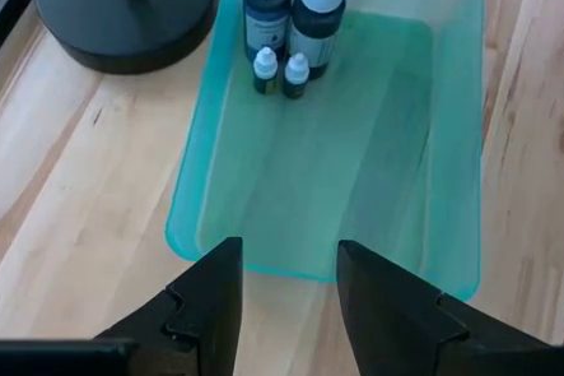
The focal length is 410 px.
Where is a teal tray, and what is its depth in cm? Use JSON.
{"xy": [346, 163], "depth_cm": 32.6}
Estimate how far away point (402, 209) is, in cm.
31.6
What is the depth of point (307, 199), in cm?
31.8
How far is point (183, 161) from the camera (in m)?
0.312
